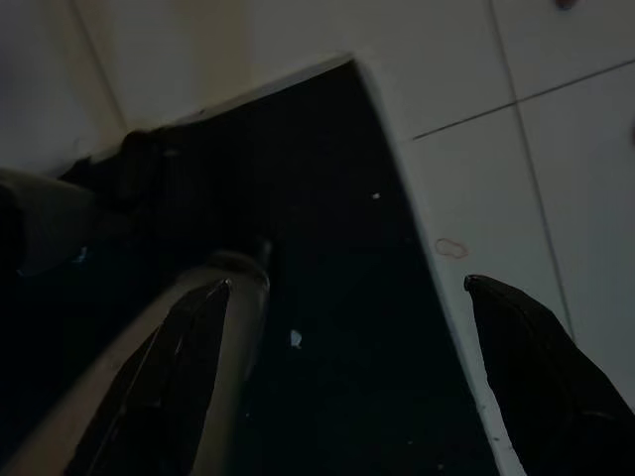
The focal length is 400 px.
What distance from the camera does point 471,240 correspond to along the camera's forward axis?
626mm

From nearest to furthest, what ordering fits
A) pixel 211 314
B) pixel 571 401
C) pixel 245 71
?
pixel 571 401 < pixel 211 314 < pixel 245 71

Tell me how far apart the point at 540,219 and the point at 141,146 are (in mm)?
624

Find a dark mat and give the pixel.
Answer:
(326, 197)

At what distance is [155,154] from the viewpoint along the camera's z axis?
2.006ft

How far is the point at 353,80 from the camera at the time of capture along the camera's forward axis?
2.005 ft

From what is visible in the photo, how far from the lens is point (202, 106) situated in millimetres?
607

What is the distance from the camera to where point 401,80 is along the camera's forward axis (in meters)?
0.606

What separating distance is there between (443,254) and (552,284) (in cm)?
18.0

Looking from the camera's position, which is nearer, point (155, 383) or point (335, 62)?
point (155, 383)

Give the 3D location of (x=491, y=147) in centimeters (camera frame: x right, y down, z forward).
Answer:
(26.9, -13.3, 62.0)

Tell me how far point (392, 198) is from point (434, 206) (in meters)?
0.065

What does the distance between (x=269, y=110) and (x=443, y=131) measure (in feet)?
0.882

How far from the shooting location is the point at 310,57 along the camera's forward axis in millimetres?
596

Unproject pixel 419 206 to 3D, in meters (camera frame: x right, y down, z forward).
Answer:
(0.159, -0.042, 0.630)

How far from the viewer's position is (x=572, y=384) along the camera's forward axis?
0.069 meters

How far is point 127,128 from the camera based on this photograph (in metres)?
0.605

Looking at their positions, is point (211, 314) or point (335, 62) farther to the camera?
point (335, 62)
